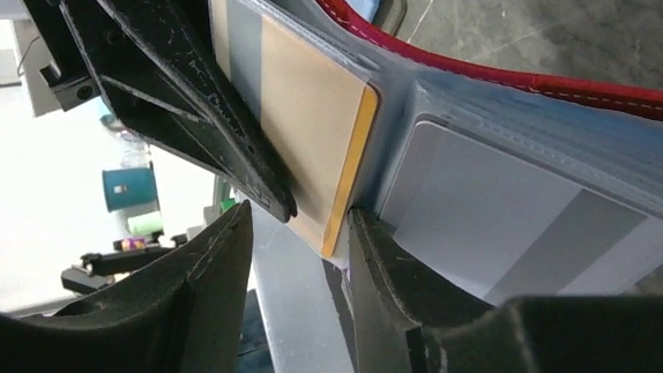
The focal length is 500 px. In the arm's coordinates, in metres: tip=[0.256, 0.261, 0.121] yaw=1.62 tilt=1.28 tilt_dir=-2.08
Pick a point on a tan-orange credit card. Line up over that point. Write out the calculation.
Tan-orange credit card: at (304, 125)
Spot straight below the gripper: (583, 169)
Error right in the picture: about 0.006 m, ignoring height (the point only appears left of the landing spot because of the viewpoint)
Error up in the picture: about 0.030 m
Picture right, in the arm's axes = (cos(yaw), sin(yaw)) = (cos(1.62), sin(1.62)) = (-0.049, 0.999)
Picture up, in the arm's axes = (-sin(yaw), cos(yaw)) = (-0.999, -0.049)
Move = error right * picture right + error up * picture up = 0.006 * (-0.049, 0.999) + 0.030 * (-0.999, -0.049) = (-0.030, 0.005) m
Goal = tip + move = (0.256, 0.261) + (-0.030, 0.005) = (0.226, 0.266) m
Distance to move = sqrt((-0.030)^2 + 0.005^2) = 0.030 m
Lined up before the move (within 0.02 m)? 0.030 >= 0.02, so no
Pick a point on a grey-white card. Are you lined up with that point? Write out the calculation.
Grey-white card: at (511, 213)
Spot straight below the gripper: (583, 169)
Error right in the picture: about 0.049 m, ignoring height (the point only appears left of the landing spot because of the viewpoint)
Error up in the picture: about 0.018 m, ignoring height (the point only appears below the landing spot because of the viewpoint)
Picture right, in the arm's axes = (cos(yaw), sin(yaw)) = (cos(1.62), sin(1.62)) = (-0.049, 0.999)
Picture up, in the arm's axes = (-sin(yaw), cos(yaw)) = (-0.999, -0.049)
Move = error right * picture right + error up * picture up = 0.049 * (-0.049, 0.999) + 0.018 * (-0.999, -0.049) = (-0.020, 0.048) m
Goal = tip + move = (0.256, 0.261) + (-0.020, 0.048) = (0.236, 0.309) m
Distance to move = sqrt((-0.020)^2 + 0.048^2) = 0.052 m
Lined up (within 0.02 m)? 0.052 >= 0.02, so no
